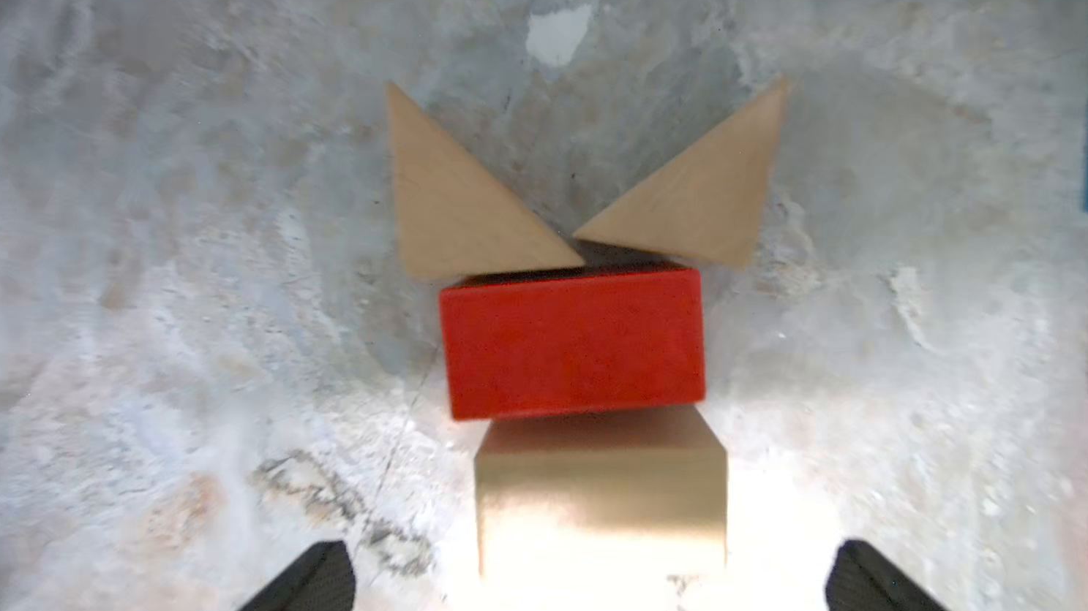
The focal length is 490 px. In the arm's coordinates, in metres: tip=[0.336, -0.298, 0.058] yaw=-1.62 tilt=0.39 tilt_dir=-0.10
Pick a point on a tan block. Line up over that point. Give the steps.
Tan block: at (598, 492)
Spot straight below the gripper: (583, 505)
Gap right in the image ≈ 0.003 m
Gap up in the image ≈ 0.003 m
Image right, in the arm's axes = (cos(yaw), sin(yaw)) = (cos(-1.62), sin(-1.62)) = (-0.049, -0.999)
Image up, in the arm's axes = (-sin(yaw), cos(yaw)) = (0.999, -0.049)
Move = gap right × image right + gap up × image up = 0.003 × (-0.049, -0.999) + 0.003 × (0.999, -0.049) = (0.003, -0.003) m
New position = tip + move = (0.336, -0.298) + (0.003, -0.003) = (0.339, -0.301) m
Distance to move = √(0.003² + (-0.003)²) = 0.004 m
Already lined up (within 0.02 m)? 0.004 < 0.02, so yes
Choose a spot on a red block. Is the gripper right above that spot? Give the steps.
Red block: at (572, 338)
Spot straight below the gripper: (583, 505)
Gap right in the image ≈ -0.003 m
Gap up in the image ≈ 0.038 m
Image right, in the arm's axes = (cos(yaw), sin(yaw)) = (cos(-1.62), sin(-1.62)) = (-0.049, -0.999)
Image up, in the arm's axes = (-sin(yaw), cos(yaw)) = (0.999, -0.049)
Move = gap right × image right + gap up × image up = -0.003 × (-0.049, -0.999) + 0.038 × (0.999, -0.049) = (0.038, 0.001) m
New position = tip + move = (0.336, -0.298) + (0.038, 0.001) = (0.374, -0.297) m
Distance to move = √(0.038² + 0.001²) = 0.038 m
Lined up (within 0.02 m)? 0.038 ≥ 0.02, so no
